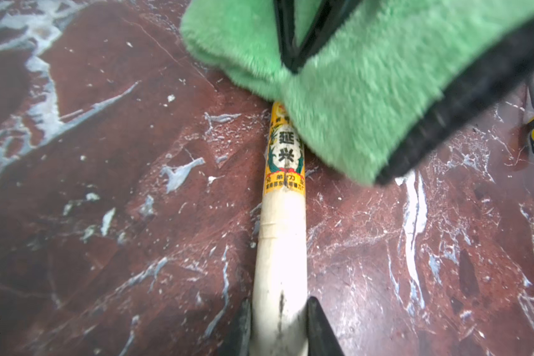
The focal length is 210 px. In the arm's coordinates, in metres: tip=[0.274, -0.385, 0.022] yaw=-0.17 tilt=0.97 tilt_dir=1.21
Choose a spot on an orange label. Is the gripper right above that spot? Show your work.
Orange label: pixel (284, 154)
Spot straight below the gripper: (279, 305)
Error right in the picture ≈ 0.000 m
Error up in the picture ≈ 0.066 m
Picture right, in the arm's axes = (cos(yaw), sin(yaw)) = (cos(-0.17), sin(-0.17)) = (0.986, -0.169)
Picture up, in the arm's axes = (-sin(yaw), cos(yaw)) = (0.169, 0.986)
Move = error right × picture right + error up × picture up = 0.000 × (0.986, -0.169) + 0.066 × (0.169, 0.986) = (0.011, 0.065) m
New position = tip + move = (0.274, -0.385) + (0.011, 0.065) = (0.285, -0.320) m
Length of the move = √(0.011² + 0.065²) = 0.066 m
Lined up (within 0.02 m)? 0.066 ≥ 0.02, so no
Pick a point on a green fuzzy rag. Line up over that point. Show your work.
Green fuzzy rag: pixel (353, 95)
Spot straight below the gripper: (279, 305)
Error right in the picture ≈ 0.020 m
Error up in the picture ≈ 0.074 m
Picture right, in the arm's axes = (cos(yaw), sin(yaw)) = (cos(-0.17), sin(-0.17)) = (0.986, -0.169)
Picture up, in the arm's axes = (-sin(yaw), cos(yaw)) = (0.169, 0.986)
Move = error right × picture right + error up × picture up = 0.020 × (0.986, -0.169) + 0.074 × (0.169, 0.986) = (0.032, 0.070) m
New position = tip + move = (0.274, -0.385) + (0.032, 0.070) = (0.306, -0.315) m
Length of the move = √(0.032² + 0.070²) = 0.077 m
Lined up already (within 0.02 m)? 0.077 ≥ 0.02, so no
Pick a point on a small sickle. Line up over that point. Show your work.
Small sickle: pixel (280, 259)
Spot straight below the gripper: (279, 305)
Error right in the picture ≈ -0.003 m
Error up in the picture ≈ 0.017 m
Picture right, in the arm's axes = (cos(yaw), sin(yaw)) = (cos(-0.17), sin(-0.17)) = (0.986, -0.169)
Picture up, in the arm's axes = (-sin(yaw), cos(yaw)) = (0.169, 0.986)
Move = error right × picture right + error up × picture up = -0.003 × (0.986, -0.169) + 0.017 × (0.169, 0.986) = (0.000, 0.017) m
New position = tip + move = (0.274, -0.385) + (0.000, 0.017) = (0.274, -0.368) m
Length of the move = √(0.000² + 0.017²) = 0.017 m
Lined up already (within 0.02 m)? 0.017 < 0.02, so yes
